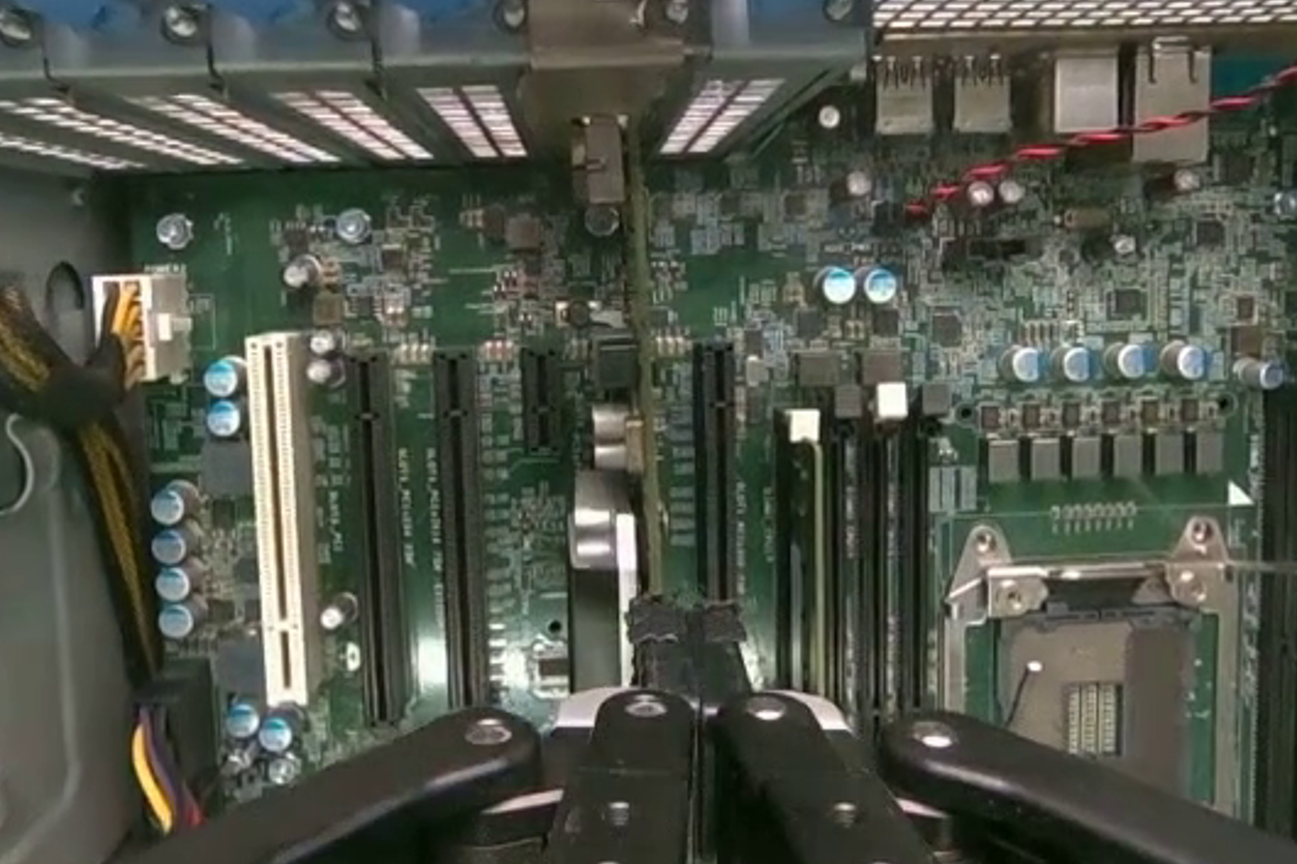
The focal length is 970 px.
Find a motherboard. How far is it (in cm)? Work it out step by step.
Location: (953, 439)
Endpoints: (150, 458), (1266, 446)
Size in the image = sqrt((1266 - 150)^2 + (458 - 446)^2) = 1116 px
Physical size: about 27.6 cm
Depth = focal length * physical size / size in the image = 970 * 27.6 / 1116 = 24.0 cm
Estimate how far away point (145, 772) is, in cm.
20.3
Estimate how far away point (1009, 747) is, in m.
0.099
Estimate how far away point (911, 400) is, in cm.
22.7
